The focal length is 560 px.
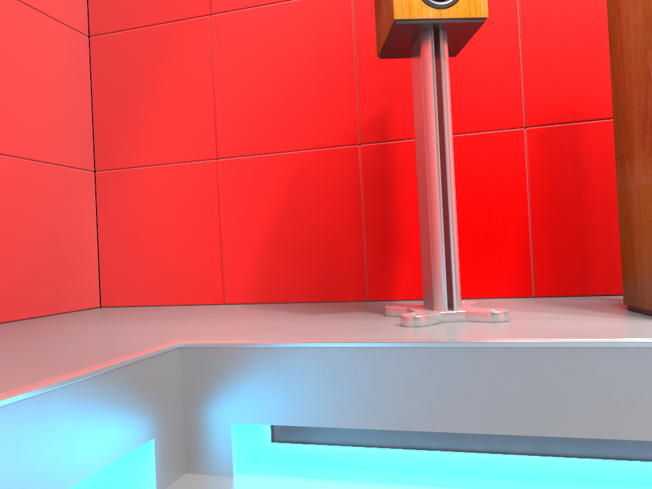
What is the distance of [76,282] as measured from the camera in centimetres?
196

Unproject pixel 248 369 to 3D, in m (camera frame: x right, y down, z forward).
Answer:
(-0.15, 0.23, 1.05)

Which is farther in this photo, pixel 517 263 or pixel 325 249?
pixel 325 249

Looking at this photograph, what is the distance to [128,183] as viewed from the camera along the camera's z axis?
2.04m

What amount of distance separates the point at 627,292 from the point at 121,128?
1.70 meters

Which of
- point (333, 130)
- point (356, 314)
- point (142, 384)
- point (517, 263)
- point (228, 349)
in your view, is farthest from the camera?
point (333, 130)

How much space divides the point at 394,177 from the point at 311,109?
36 centimetres

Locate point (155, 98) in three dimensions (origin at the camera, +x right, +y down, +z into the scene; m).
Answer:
(-0.61, -0.52, 2.01)

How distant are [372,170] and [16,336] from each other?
109cm

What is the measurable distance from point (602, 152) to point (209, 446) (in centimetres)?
131

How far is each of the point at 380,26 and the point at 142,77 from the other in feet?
3.42

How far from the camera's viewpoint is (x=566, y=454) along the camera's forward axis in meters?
1.08

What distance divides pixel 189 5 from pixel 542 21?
1.17m

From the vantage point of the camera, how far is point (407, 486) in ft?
3.22

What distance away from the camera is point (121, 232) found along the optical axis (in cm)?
205

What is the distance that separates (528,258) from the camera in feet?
5.44

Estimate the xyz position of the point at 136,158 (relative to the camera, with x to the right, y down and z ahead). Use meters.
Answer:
(-0.68, -0.31, 2.03)

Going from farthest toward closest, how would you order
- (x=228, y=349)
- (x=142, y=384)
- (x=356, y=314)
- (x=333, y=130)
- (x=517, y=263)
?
(x=333, y=130)
(x=517, y=263)
(x=356, y=314)
(x=228, y=349)
(x=142, y=384)

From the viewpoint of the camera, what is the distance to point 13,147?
173cm

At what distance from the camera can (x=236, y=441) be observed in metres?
1.08

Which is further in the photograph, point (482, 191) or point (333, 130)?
point (333, 130)

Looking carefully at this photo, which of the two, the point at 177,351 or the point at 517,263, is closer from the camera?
the point at 177,351

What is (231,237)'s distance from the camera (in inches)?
75.8
